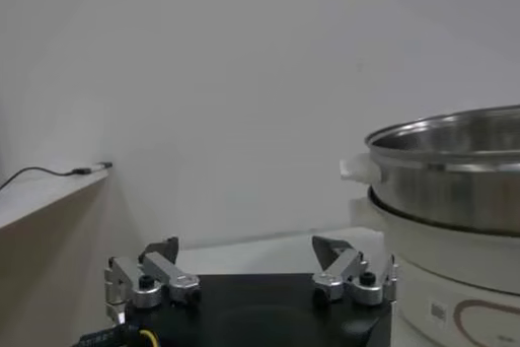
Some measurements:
How wide does the hand have to open to take the handle at (360, 169)? Tell me briefly.
47 mm, roughly.

Give the depth of the handle at (360, 169) relative to the camera. Tell me briefly.
About 395 mm.

